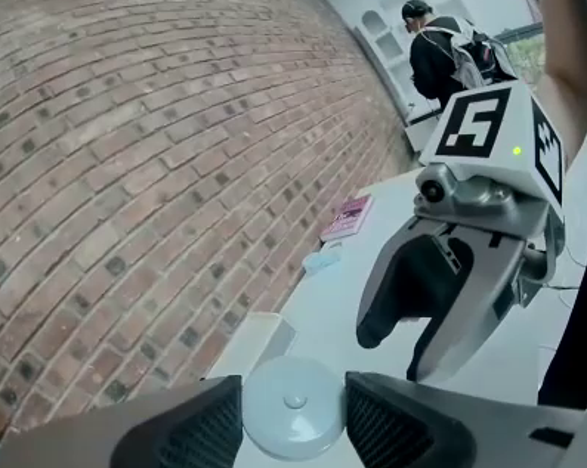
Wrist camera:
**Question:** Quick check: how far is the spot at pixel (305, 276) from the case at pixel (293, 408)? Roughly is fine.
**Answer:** About 67 cm.

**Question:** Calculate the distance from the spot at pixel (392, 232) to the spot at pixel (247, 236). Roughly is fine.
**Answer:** About 43 cm.

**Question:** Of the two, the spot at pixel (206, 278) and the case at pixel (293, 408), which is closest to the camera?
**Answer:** The case at pixel (293, 408).

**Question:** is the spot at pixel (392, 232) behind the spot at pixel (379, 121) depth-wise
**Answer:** Nope.

